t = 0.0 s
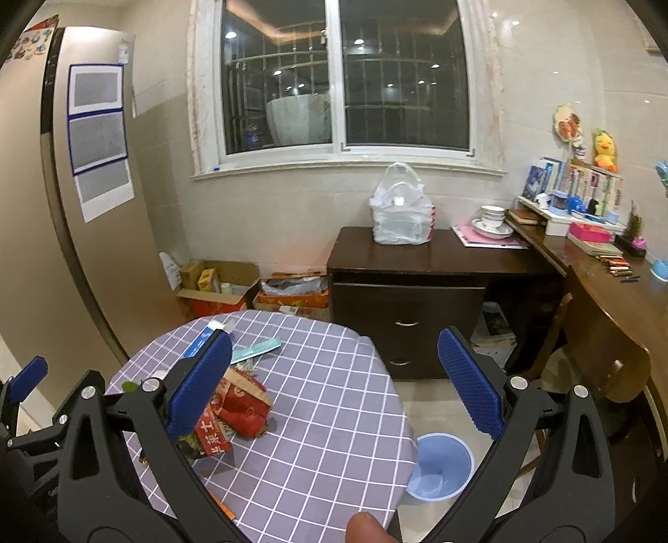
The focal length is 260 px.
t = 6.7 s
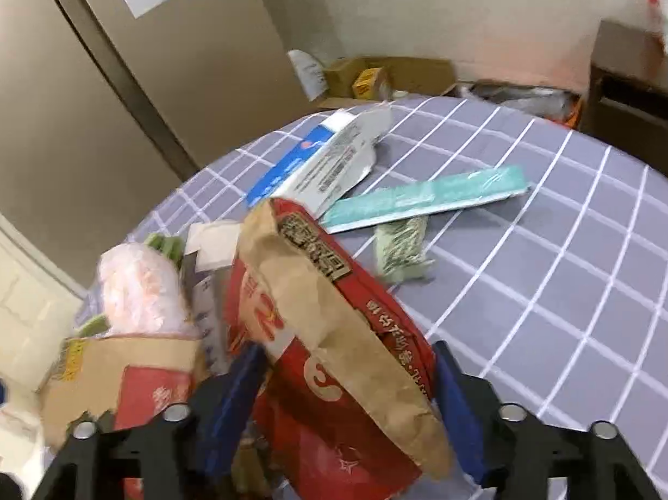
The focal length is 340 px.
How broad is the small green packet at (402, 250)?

Approx. 30 millimetres.

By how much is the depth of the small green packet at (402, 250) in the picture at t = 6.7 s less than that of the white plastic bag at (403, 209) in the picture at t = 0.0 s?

742 millimetres.

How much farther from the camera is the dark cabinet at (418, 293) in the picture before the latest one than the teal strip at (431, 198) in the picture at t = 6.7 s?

646 millimetres.

